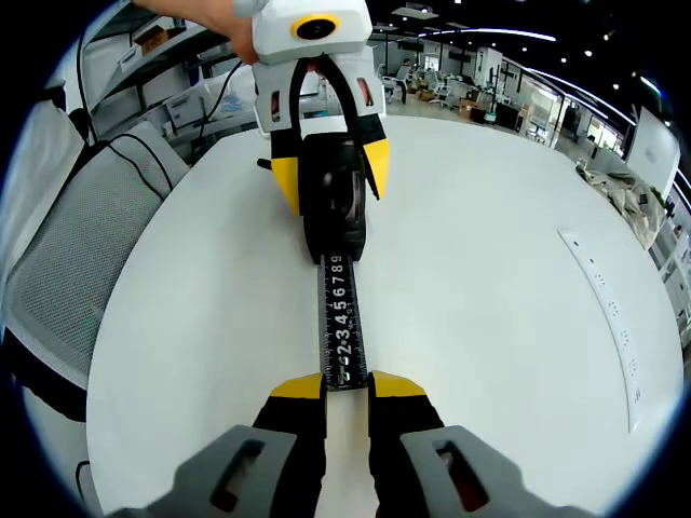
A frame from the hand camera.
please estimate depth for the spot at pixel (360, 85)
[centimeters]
13.6 cm or so.

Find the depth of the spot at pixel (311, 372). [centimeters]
Looks like 13.0 cm.

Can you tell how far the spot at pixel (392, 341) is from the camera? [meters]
The spot at pixel (392, 341) sits about 0.142 m away.

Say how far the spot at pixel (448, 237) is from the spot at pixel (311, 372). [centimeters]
Around 16.5 cm, point to point.

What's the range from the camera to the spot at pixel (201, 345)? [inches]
It's about 5.4 in away.

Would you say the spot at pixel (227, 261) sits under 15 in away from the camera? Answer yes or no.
yes

